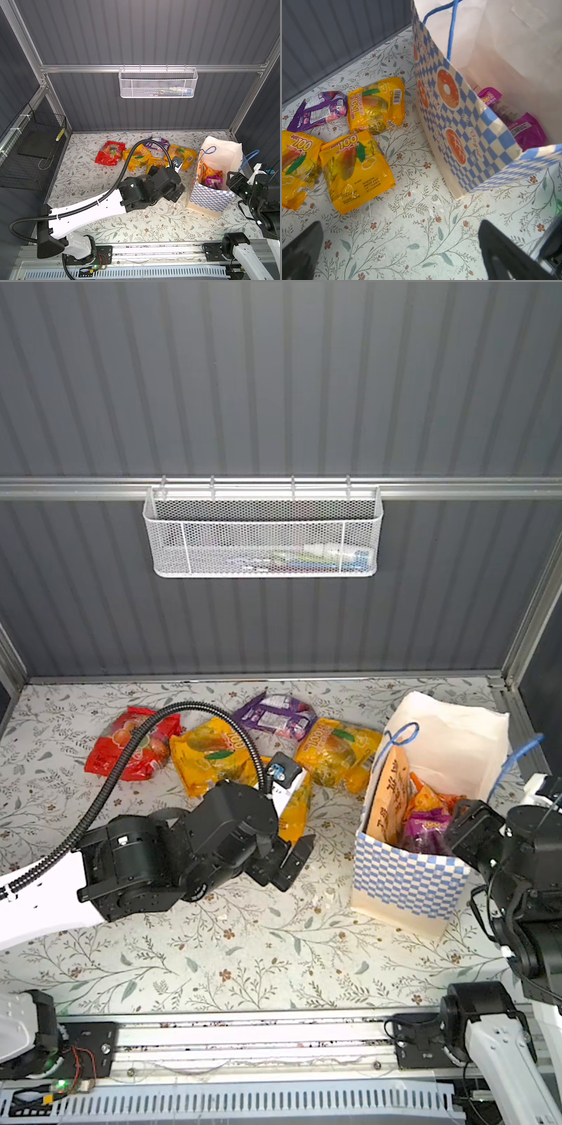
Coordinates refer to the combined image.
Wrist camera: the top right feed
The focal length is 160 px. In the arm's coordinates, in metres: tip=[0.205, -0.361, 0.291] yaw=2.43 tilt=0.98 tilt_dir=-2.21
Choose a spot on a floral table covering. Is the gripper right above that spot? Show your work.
Floral table covering: pixel (406, 194)
Where the gripper would land: (411, 233)
Offset right in the picture: about -0.008 m
Offset up in the picture: about 0.077 m
Picture right, in the arm's axes = (cos(yaw), sin(yaw)) = (cos(2.43), sin(2.43)) = (-0.757, 0.653)
Picture up, in the arm's axes = (-sin(yaw), cos(yaw)) = (-0.653, -0.757)
Move = offset right * picture right + offset up * picture up = -0.008 * (-0.757, 0.653) + 0.077 * (-0.653, -0.757) = (-0.044, -0.064) m
Goal = tip + move = (0.205, -0.361) + (-0.044, -0.064) = (0.161, -0.425) m
Distance to move = sqrt((-0.044)^2 + (-0.064)^2) = 0.078 m
Lined up (within 0.02 m)? 0.078 >= 0.02, so no
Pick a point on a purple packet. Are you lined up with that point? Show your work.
Purple packet: pixel (321, 111)
Where the gripper would land: (411, 233)
Offset right in the picture: about -0.241 m
Offset up in the picture: about 0.284 m
Picture right, in the arm's axes = (cos(yaw), sin(yaw)) = (cos(2.43), sin(2.43)) = (-0.757, 0.653)
Picture up, in the arm's axes = (-sin(yaw), cos(yaw)) = (-0.653, -0.757)
Move = offset right * picture right + offset up * picture up = -0.241 * (-0.757, 0.653) + 0.284 * (-0.653, -0.757) = (-0.003, -0.372) m
Goal = tip + move = (0.205, -0.361) + (-0.003, -0.372) = (0.202, -0.733) m
Distance to move = sqrt((-0.003)^2 + (-0.372)^2) = 0.372 m
Lined up (within 0.02 m)? 0.372 >= 0.02, so no
